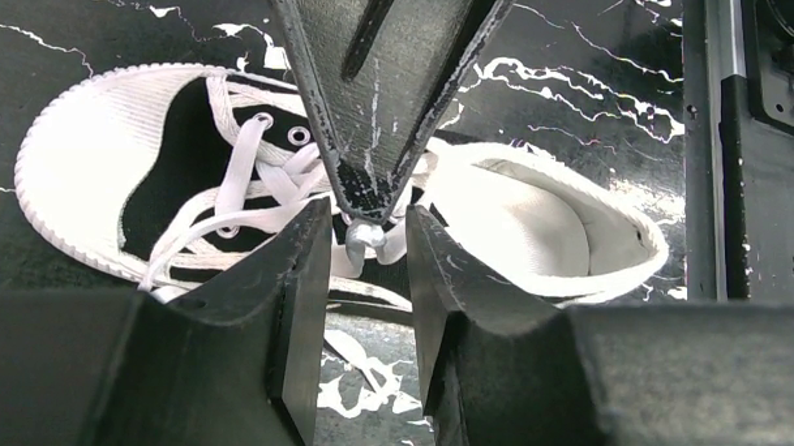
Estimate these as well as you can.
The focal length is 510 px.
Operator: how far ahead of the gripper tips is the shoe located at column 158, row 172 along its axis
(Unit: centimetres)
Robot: Approximately 3.4 centimetres
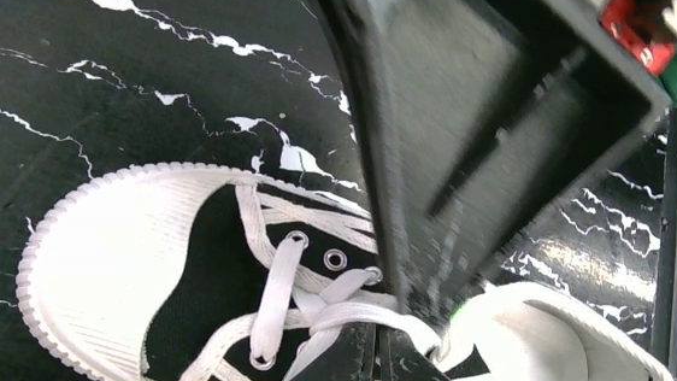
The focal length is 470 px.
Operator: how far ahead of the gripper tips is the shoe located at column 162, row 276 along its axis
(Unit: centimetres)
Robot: Approximately 1.8 centimetres
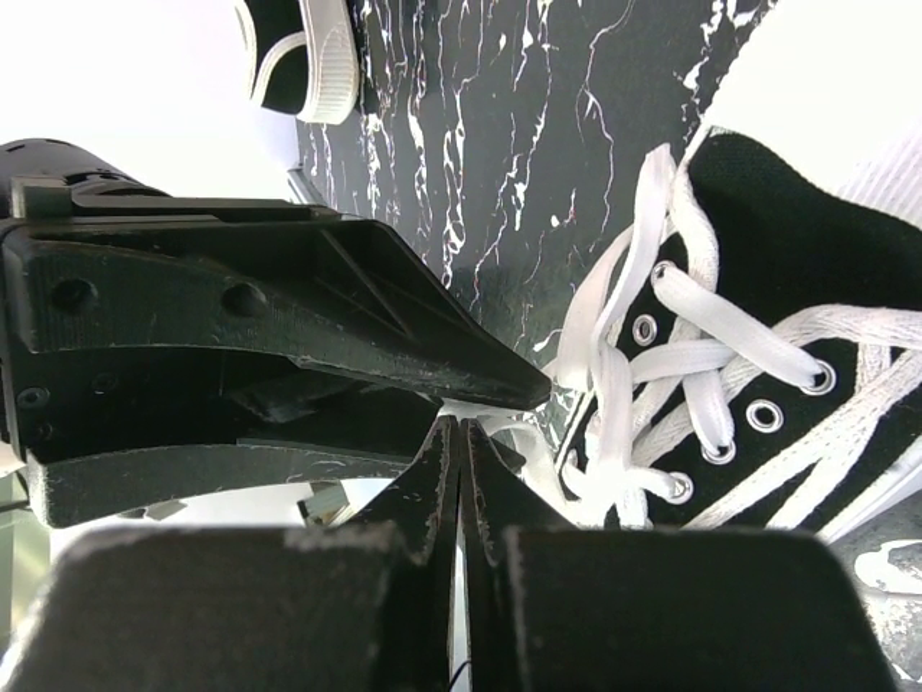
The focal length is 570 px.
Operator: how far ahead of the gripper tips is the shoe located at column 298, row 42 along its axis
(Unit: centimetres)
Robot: Approximately 35.8 centimetres
